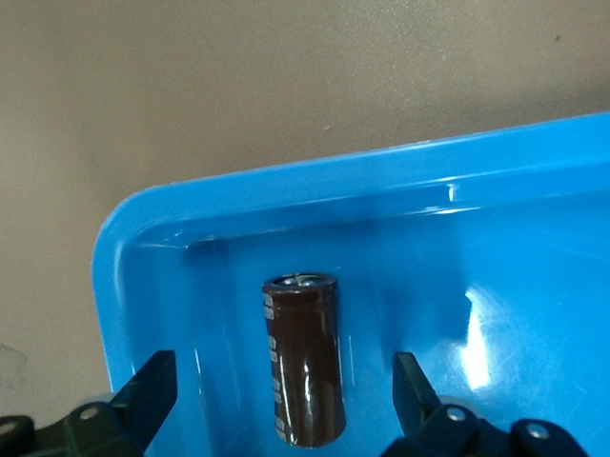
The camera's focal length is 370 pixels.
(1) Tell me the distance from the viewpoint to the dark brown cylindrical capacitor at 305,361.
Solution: It's 13.7 centimeters away.
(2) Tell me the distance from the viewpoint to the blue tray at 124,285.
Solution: It's 14.8 centimeters away.
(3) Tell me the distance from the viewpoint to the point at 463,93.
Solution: It's 14.2 centimeters away.
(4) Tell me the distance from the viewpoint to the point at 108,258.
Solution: It's 14.6 centimeters away.
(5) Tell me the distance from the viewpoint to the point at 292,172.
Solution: It's 12.7 centimeters away.
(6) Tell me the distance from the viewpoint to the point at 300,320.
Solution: It's 13.6 centimeters away.
